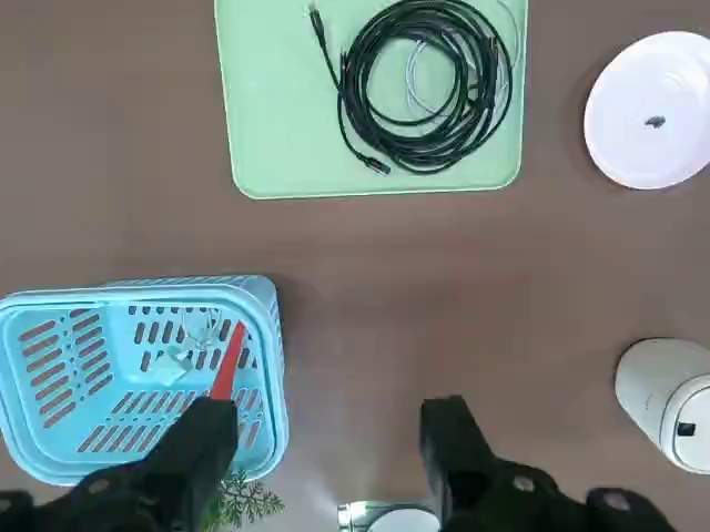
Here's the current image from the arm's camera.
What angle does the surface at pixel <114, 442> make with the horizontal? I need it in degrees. 80°
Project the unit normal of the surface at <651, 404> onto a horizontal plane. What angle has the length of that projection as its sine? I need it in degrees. 83°
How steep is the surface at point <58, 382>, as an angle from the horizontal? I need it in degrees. 83°
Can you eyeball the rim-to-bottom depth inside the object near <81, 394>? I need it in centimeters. 18 centimeters
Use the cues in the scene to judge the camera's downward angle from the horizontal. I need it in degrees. 76°
